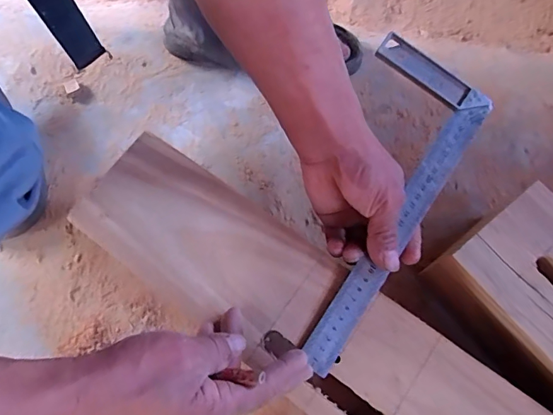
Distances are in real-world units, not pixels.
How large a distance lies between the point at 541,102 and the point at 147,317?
594 mm

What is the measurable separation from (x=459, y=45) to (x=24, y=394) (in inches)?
29.48

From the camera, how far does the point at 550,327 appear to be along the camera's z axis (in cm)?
36.8

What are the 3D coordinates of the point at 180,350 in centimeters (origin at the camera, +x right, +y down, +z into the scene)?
(-6.2, 9.3, 27.9)

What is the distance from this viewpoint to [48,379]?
256mm

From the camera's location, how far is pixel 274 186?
54.1 cm

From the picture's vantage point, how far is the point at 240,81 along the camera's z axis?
0.593 m

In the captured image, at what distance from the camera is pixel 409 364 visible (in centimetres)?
36.0

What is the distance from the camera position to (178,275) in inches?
15.41

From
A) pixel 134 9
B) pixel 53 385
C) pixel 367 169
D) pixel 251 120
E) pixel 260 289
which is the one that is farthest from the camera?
pixel 134 9

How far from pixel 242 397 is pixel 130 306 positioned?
25.2 centimetres

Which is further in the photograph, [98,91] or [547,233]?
[98,91]

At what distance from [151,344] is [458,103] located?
0.342m

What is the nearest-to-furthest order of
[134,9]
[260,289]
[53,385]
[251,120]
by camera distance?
[53,385], [260,289], [251,120], [134,9]

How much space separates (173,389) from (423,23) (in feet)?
2.325

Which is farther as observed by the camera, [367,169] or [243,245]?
[243,245]

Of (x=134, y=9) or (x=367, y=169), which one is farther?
(x=134, y=9)

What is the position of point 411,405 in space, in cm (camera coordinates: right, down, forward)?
(11.0, 16.1, 35.1)

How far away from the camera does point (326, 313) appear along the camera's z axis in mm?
370

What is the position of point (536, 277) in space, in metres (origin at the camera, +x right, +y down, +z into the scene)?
(0.232, 0.062, 0.381)

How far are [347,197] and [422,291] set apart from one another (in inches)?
8.21

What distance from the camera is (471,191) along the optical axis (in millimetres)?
528

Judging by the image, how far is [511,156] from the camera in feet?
1.813
